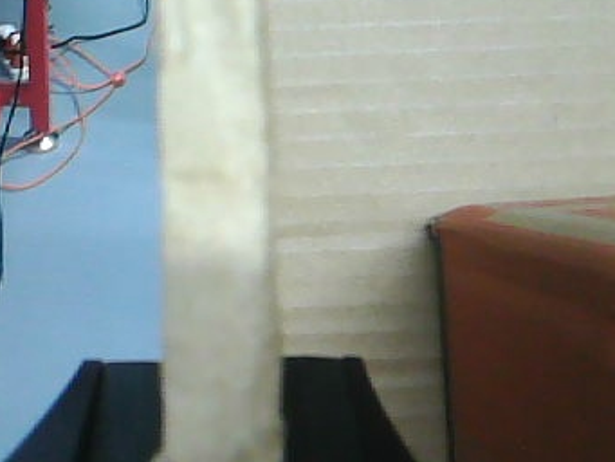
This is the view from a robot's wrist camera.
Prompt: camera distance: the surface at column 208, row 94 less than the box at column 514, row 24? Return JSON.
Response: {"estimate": true}

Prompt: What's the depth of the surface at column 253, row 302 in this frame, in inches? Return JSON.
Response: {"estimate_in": 3.1}

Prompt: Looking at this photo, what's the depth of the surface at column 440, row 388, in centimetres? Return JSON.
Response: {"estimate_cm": 26.5}

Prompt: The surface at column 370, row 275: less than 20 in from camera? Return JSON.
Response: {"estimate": true}

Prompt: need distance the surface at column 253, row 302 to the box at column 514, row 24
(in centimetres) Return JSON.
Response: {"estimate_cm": 20.5}

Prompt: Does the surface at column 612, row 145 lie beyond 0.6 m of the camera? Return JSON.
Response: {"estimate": false}

